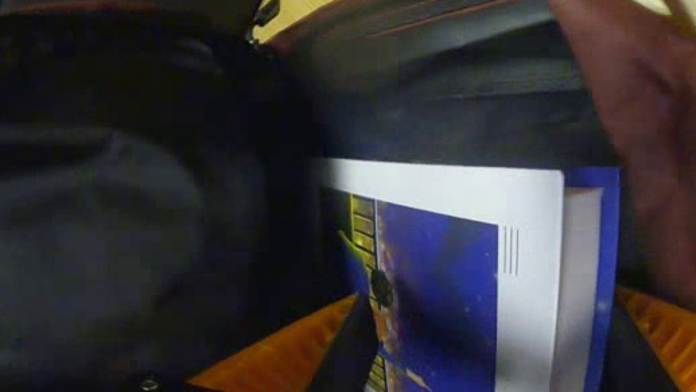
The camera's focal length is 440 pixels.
Report the depth value at the spot at pixel (450, 325). (Unit: cm) Answer: Around 12.8 cm.
What's the depth to the spot at pixel (333, 307)? (Unit: cm) Answer: Around 14.8 cm.
What distance separates the spot at pixel (654, 352) from the spot at pixel (518, 352)? (Unit: cm) Answer: Around 3.6 cm.
What depth would a depth sensor at the camera report for the spot at pixel (517, 387)? (Unit: cm) Answer: Around 10.5 cm.
The spot at pixel (654, 352): more than 6 cm from the lens or not? Yes or no? Answer: Yes.
